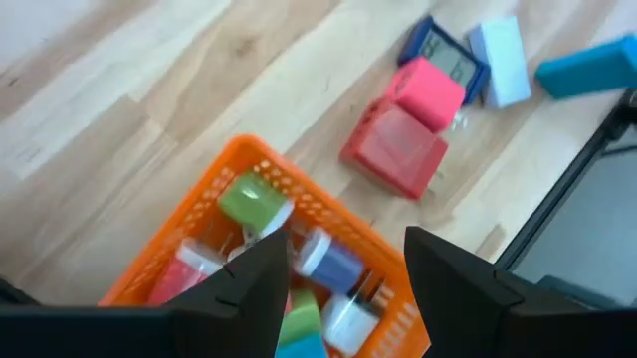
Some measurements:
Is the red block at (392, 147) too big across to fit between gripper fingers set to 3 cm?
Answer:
yes
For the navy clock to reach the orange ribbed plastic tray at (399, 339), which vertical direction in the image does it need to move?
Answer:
down
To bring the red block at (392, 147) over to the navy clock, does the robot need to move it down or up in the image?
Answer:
up
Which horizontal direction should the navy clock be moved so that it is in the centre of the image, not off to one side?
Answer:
left
